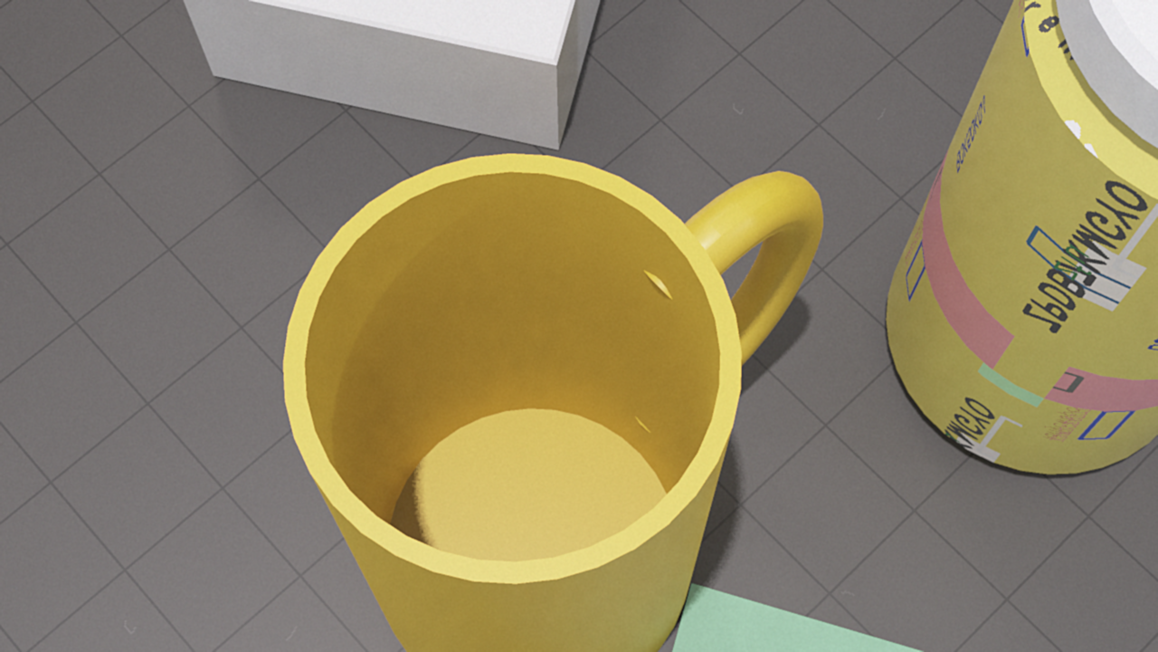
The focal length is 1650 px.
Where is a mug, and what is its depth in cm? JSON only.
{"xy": [534, 393], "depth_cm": 34.0}
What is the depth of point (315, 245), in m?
0.37
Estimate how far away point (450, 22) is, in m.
0.34
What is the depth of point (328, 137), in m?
0.38
